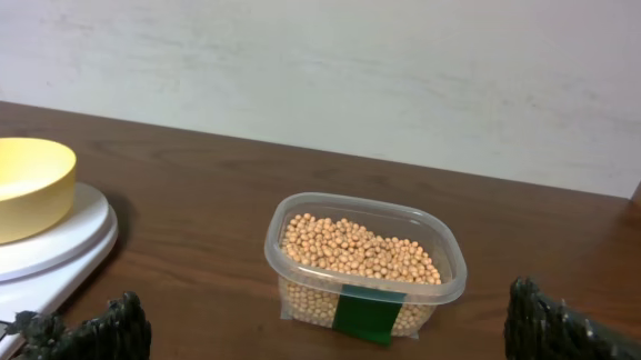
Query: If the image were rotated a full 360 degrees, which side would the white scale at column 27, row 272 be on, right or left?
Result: left
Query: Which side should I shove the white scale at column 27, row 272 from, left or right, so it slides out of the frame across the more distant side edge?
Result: left
